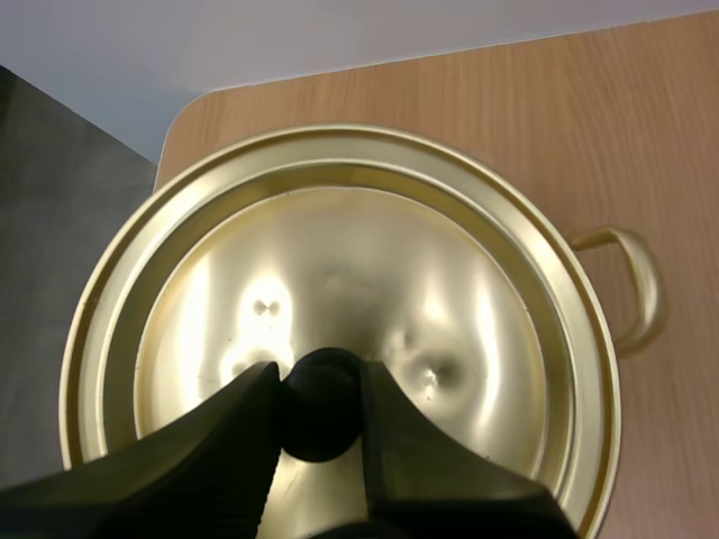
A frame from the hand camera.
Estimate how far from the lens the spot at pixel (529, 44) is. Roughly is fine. 31 centimetres
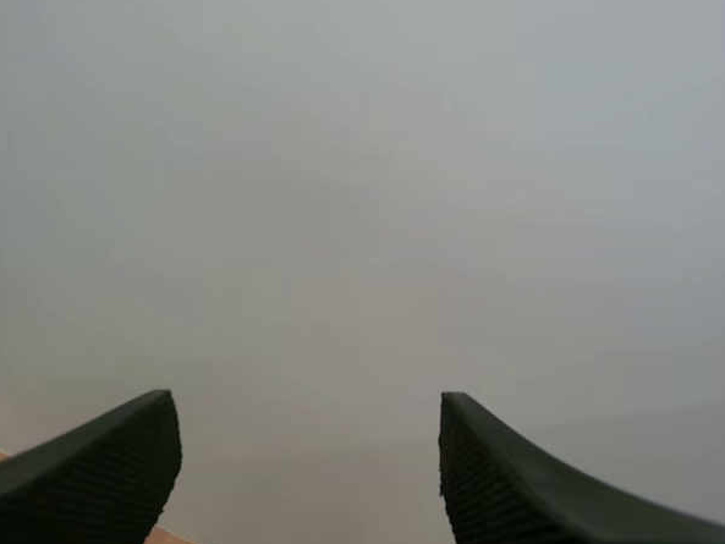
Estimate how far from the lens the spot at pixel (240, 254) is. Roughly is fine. 41 centimetres
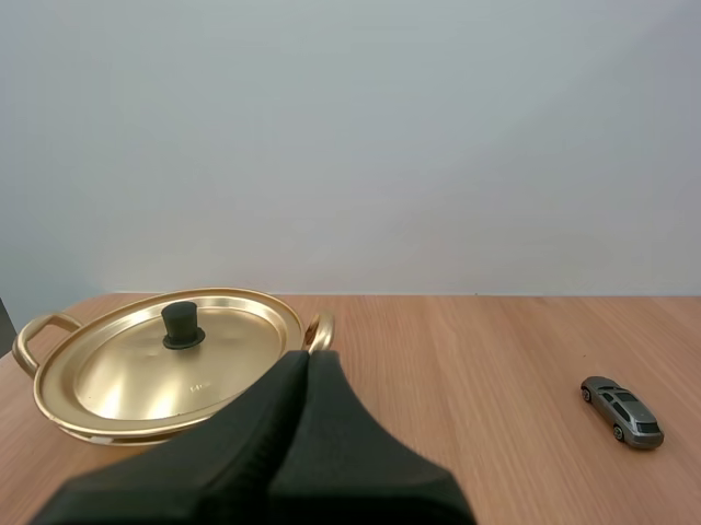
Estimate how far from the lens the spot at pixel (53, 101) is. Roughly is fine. 43 centimetres
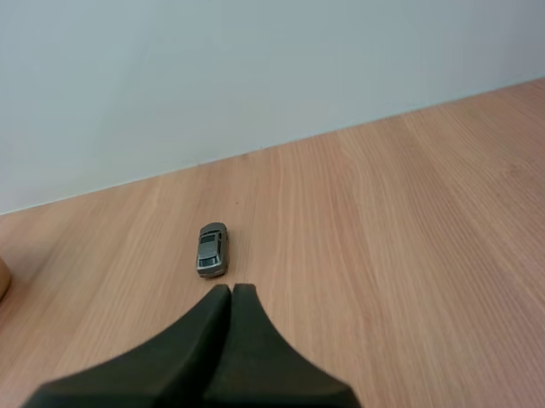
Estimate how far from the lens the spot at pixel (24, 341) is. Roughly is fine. 32 centimetres
